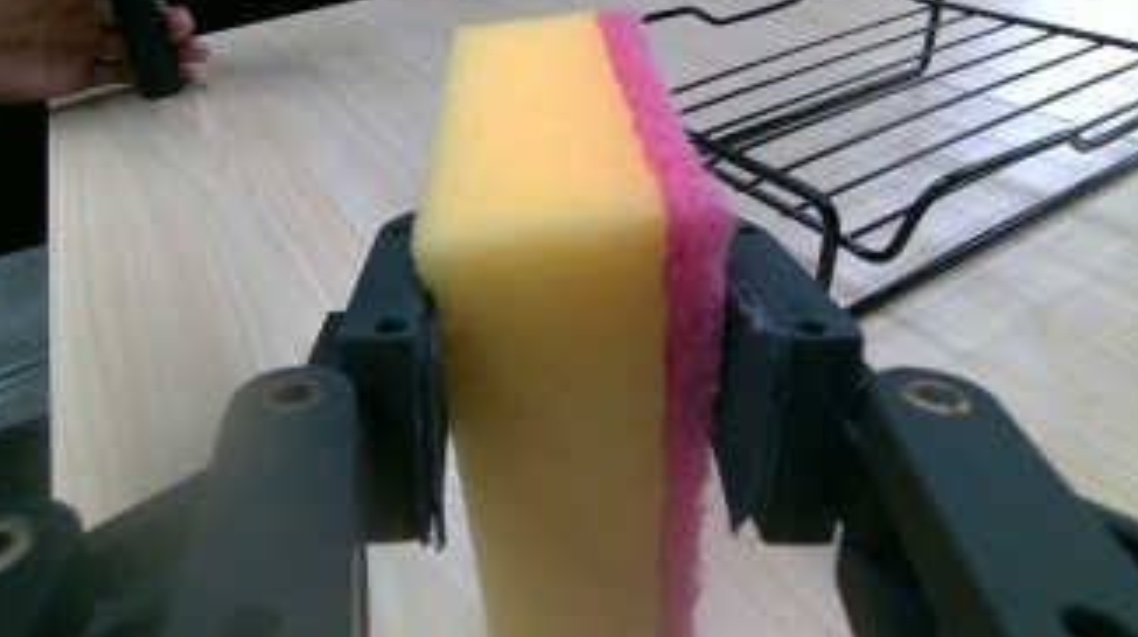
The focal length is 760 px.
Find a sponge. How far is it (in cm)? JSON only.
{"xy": [576, 218], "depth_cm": 7.5}
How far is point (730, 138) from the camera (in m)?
0.319
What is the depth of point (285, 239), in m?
0.288
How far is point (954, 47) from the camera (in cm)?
39.0
